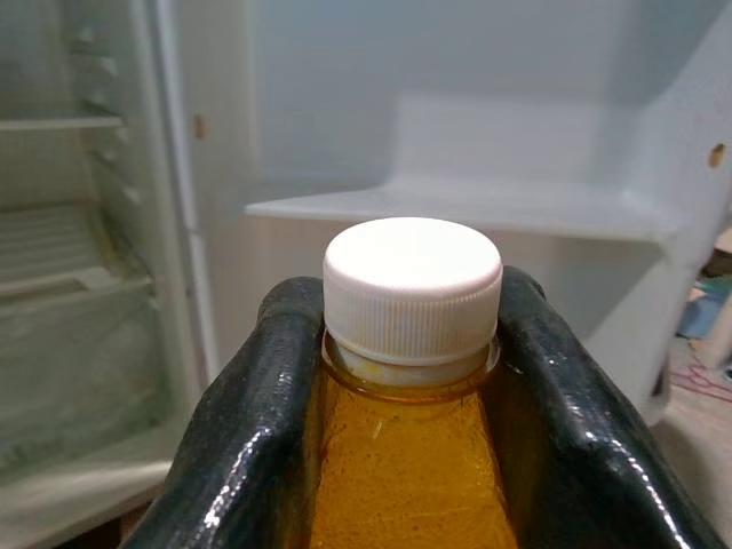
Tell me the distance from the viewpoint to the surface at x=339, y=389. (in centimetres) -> Looks like 7 cm.
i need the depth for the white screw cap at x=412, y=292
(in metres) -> 0.06 m or so.
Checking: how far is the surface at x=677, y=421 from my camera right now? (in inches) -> Its depth is about 41 in.
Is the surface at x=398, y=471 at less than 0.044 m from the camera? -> nope
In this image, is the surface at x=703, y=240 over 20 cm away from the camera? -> yep
